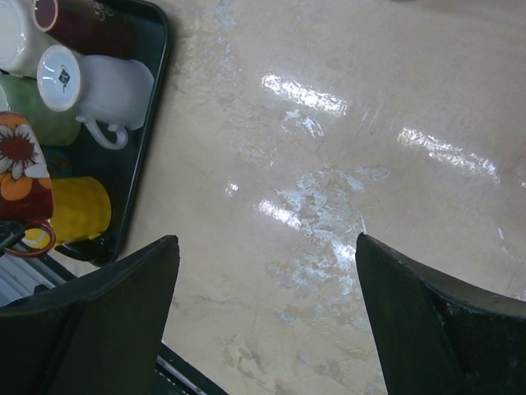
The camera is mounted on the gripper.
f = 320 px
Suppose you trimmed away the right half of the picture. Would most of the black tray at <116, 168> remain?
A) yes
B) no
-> A)
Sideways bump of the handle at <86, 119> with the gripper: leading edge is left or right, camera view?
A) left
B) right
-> A)
